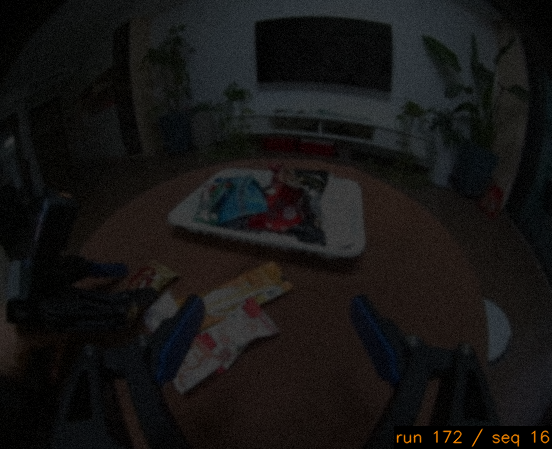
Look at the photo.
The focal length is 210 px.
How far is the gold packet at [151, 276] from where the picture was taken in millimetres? 213 millimeters.
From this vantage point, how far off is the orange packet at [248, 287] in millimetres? 220 millimeters.
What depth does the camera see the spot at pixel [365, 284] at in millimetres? 228 millimeters.
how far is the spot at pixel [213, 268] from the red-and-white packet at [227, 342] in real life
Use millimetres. 106 millimeters.
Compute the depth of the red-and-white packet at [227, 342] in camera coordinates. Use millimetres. 171 millimeters.
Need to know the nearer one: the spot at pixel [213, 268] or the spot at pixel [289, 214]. The spot at pixel [213, 268].
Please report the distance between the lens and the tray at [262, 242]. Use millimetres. 264 millimeters.
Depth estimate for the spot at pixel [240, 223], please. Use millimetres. 305 millimeters.
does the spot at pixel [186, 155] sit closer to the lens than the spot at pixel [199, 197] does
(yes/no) No.
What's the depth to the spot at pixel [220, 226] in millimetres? 301 millimeters.
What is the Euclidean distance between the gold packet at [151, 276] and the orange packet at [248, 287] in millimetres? 116 millimeters.
